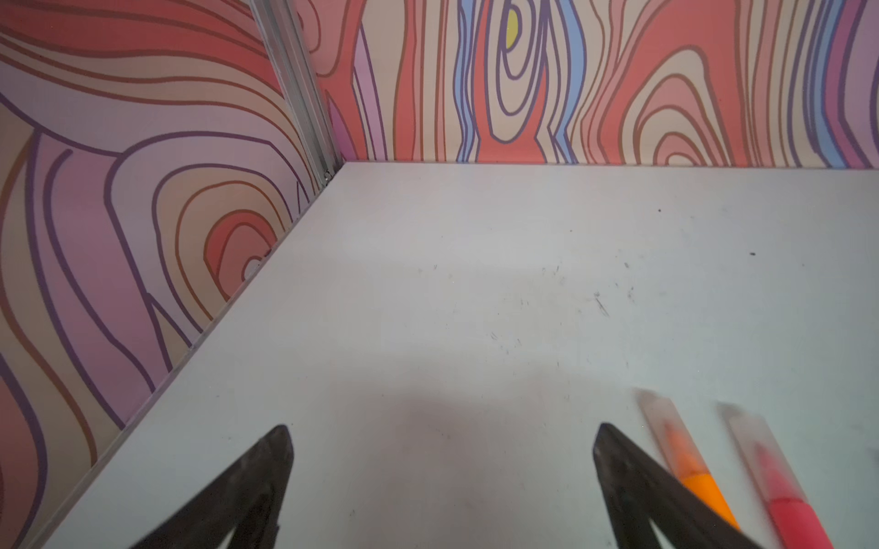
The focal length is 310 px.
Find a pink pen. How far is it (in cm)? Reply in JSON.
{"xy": [794, 519], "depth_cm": 13.7}
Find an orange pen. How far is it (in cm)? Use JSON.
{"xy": [679, 449], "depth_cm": 16.0}
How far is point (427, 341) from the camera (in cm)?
22.6
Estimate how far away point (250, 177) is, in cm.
35.3
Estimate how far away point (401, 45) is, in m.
0.367
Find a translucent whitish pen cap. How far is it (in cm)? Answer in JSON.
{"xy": [776, 483], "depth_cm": 14.9}
